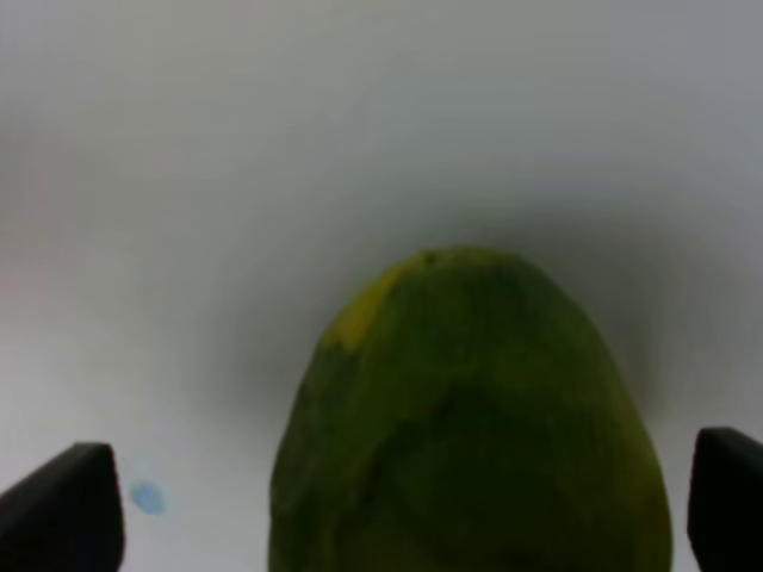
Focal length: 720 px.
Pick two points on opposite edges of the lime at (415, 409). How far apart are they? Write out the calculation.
Physical size ≈ 5.9 cm
Edges: (293, 409), (636, 409)
Apparent size = 636 − 293 = 343 px
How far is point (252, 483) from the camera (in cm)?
16.4
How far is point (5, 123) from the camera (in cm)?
14.6
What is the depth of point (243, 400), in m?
0.159
